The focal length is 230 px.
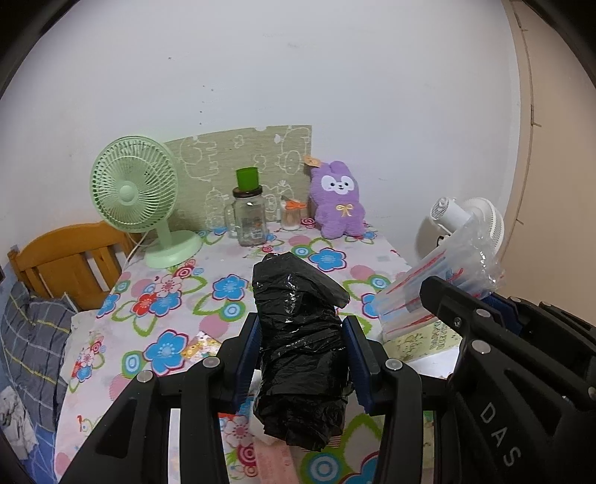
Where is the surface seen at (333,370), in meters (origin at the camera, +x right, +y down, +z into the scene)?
(0.014, 0.048, 0.092)

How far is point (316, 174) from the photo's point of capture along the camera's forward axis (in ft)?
1.948

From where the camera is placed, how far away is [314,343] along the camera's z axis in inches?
4.05

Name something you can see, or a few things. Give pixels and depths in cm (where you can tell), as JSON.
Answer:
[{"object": "glass jar", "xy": [250, 216]}, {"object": "table", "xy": [157, 324], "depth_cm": 34.6}, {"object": "green desk fan", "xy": [136, 186], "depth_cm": 34.2}, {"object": "purple plush bunny", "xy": [339, 201], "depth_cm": 56.6}, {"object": "crumpled black plastic bag", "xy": [298, 335], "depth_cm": 10.4}]

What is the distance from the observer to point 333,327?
112 millimetres

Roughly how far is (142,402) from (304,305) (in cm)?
8.4

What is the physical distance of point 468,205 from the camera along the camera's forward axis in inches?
25.99

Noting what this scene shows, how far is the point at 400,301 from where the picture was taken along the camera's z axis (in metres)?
0.147

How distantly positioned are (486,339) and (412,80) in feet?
2.647

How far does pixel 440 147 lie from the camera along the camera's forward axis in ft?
2.113

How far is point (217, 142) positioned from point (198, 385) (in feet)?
2.054

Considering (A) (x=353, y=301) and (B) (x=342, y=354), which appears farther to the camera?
(A) (x=353, y=301)

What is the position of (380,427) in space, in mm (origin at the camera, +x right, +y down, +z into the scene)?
(96, 200, 208)

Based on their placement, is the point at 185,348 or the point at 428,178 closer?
the point at 185,348

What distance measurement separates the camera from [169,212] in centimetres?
43.0

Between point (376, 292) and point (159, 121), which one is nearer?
point (376, 292)

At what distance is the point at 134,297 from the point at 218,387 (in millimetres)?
474

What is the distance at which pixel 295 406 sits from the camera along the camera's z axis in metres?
0.077
